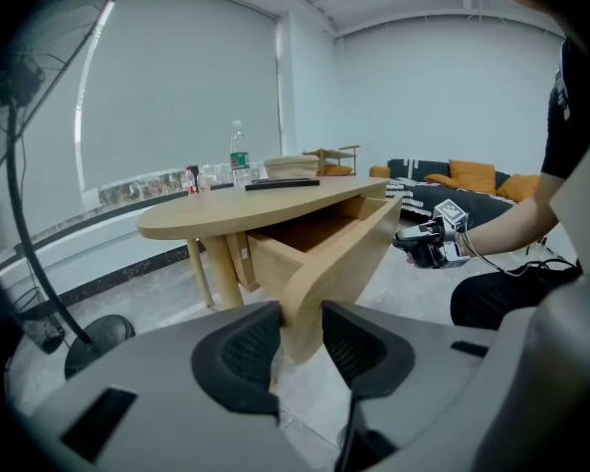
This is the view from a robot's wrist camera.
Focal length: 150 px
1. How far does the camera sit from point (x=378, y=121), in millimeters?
1628mm.
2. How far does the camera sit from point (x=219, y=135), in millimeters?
1075mm.
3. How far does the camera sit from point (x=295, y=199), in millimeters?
223mm.
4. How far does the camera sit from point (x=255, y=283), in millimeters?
237mm.
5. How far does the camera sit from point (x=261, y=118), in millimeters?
1276mm.
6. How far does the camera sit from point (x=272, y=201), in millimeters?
221mm.
